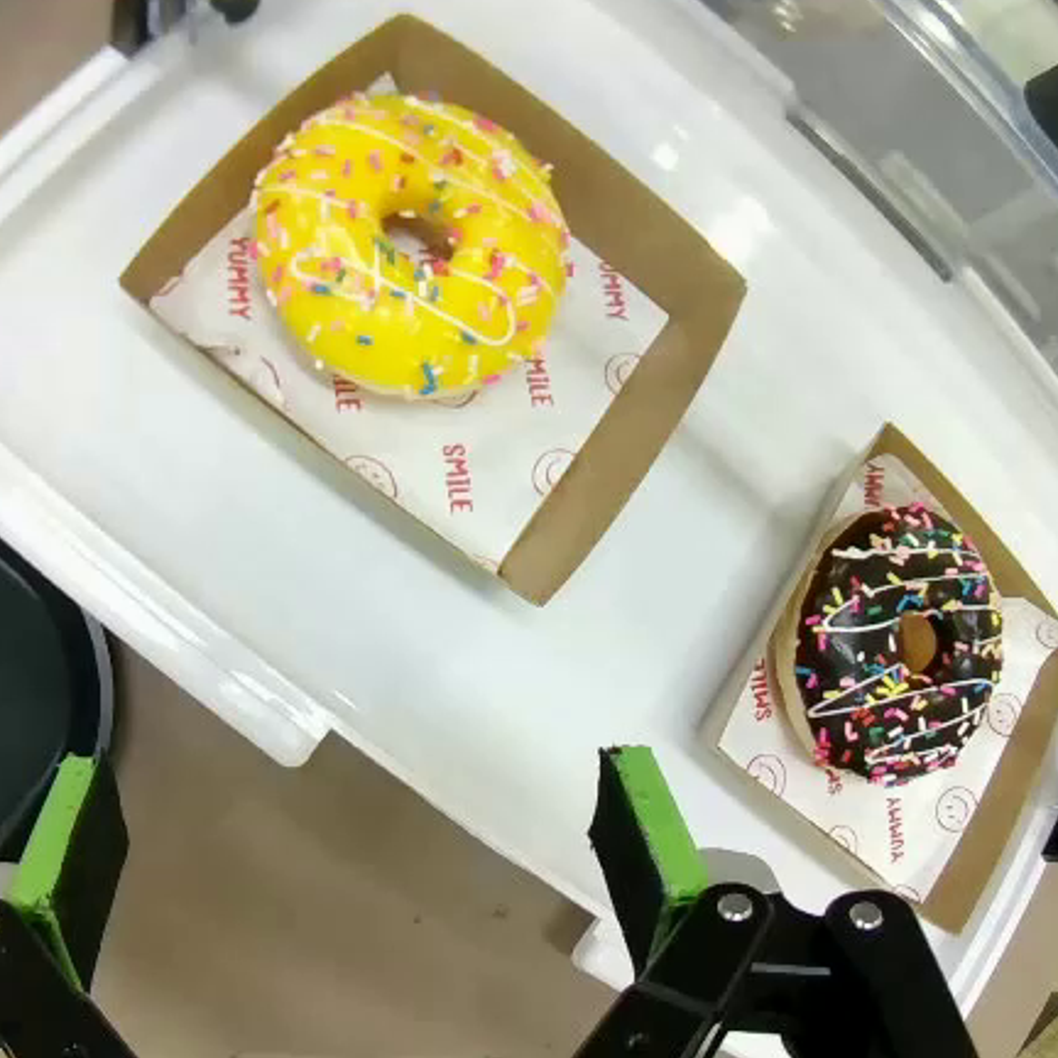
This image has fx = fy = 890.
With pixel x growing to the right, is the x of the yellow donut near (410, 326) minus the x of the chocolate donut near (890, 667) positive or negative?
Negative
Suppose you tipped the photo onto its side so its top edge faced right. Which of the chocolate donut near (890, 667) or the yellow donut near (410, 326) would sit nearer the left edge?
The chocolate donut
Tap the yellow donut near (410, 326) on its right side, camera view. Does the yellow donut near (410, 326) end up farther or closer, relative to the chocolate donut near (890, 667)?
Farther
If the photo were flipped upside down, which of the yellow donut near (410, 326) or the chocolate donut near (890, 667) would end up nearer the top edge?
The chocolate donut
